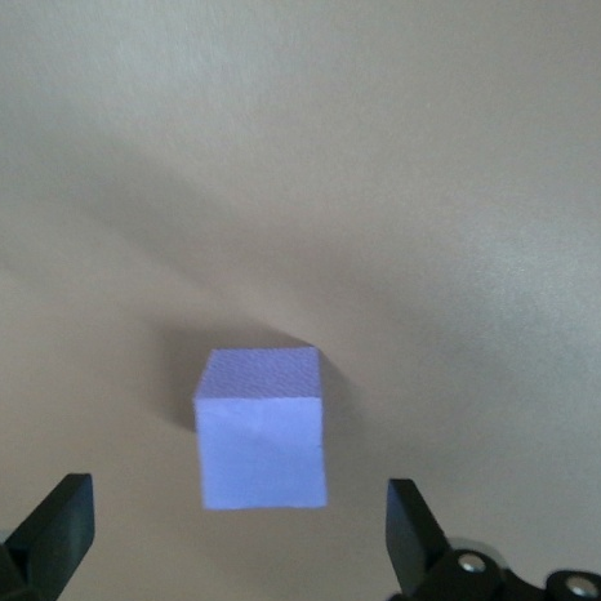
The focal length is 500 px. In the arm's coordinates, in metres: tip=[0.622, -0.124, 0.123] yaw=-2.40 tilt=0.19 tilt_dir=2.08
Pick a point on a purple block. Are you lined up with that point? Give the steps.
Purple block: at (258, 432)
Spot straight below the gripper: (256, 409)
Offset right in the image: about 0.000 m
Offset up in the image: about -0.011 m
Image right, in the arm's axes = (cos(yaw), sin(yaw)) = (cos(-2.40), sin(-2.40)) = (-0.737, -0.675)
Image up, in the arm's axes = (-sin(yaw), cos(yaw)) = (0.675, -0.737)
Move = offset right * image right + offset up * image up = 0.000 * (-0.737, -0.675) + (-0.011) * (0.675, -0.737) = (-0.007, 0.008) m
Target = tip + move = (0.622, -0.124) + (-0.007, 0.008) = (0.615, -0.116) m
Distance to move = sqrt((-0.007)^2 + 0.008^2) = 0.011 m
Lined up (within 0.02 m)? 0.011 < 0.02, so yes
